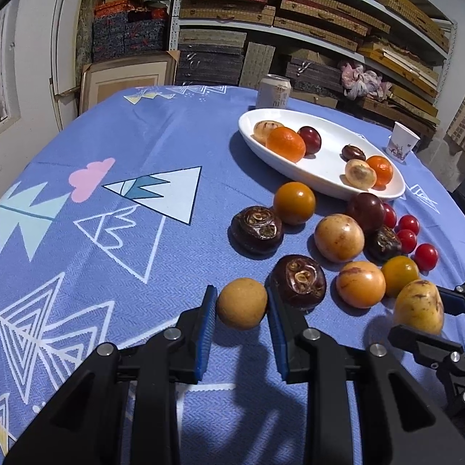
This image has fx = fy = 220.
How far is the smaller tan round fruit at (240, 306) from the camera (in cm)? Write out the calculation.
Physical size ≈ 2.7 cm
Endpoints: (235, 328), (249, 278)
Size in pixels = √((249 - 235)² + (328 - 278)²) = 52 px
Depth = focal length × physical size / size in pixels = 220 × 2.7 / 52 = 11.4 cm
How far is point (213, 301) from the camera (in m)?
0.110
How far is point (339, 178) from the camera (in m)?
0.263
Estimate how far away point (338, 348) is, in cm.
6.8
